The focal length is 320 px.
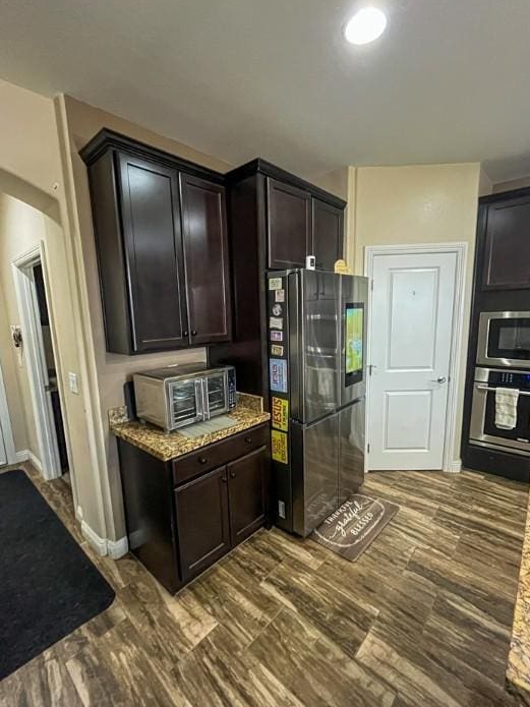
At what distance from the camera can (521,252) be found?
9.06 ft

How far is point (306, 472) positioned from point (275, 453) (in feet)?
0.84

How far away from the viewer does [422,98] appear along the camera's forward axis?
6.38 ft

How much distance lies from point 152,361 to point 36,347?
1.58 meters

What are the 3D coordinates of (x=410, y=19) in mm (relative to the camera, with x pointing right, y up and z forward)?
(613, 1407, 1431)

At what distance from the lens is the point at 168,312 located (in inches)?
78.1

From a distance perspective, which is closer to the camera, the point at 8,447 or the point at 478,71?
the point at 478,71

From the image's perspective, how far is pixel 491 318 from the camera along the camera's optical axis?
2.91 metres

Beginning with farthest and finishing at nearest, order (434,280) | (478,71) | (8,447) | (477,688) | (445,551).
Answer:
(8,447), (434,280), (445,551), (478,71), (477,688)

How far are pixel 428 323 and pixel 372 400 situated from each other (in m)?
0.87

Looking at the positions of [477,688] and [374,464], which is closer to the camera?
[477,688]

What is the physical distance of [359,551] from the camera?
216cm

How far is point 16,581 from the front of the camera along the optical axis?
198 centimetres

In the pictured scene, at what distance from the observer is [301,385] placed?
2.12m

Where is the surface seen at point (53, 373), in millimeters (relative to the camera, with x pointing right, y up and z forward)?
(-2121, -210, 3197)

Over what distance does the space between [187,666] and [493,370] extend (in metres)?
3.12

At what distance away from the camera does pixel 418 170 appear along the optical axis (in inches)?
112

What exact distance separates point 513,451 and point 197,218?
328cm

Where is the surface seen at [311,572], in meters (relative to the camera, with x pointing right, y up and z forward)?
(0.29, -1.39, 2.00)

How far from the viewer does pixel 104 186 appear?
5.91ft

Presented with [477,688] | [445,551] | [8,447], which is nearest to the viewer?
[477,688]

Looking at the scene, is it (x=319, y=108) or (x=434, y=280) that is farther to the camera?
(x=434, y=280)

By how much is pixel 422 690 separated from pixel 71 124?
3292 mm
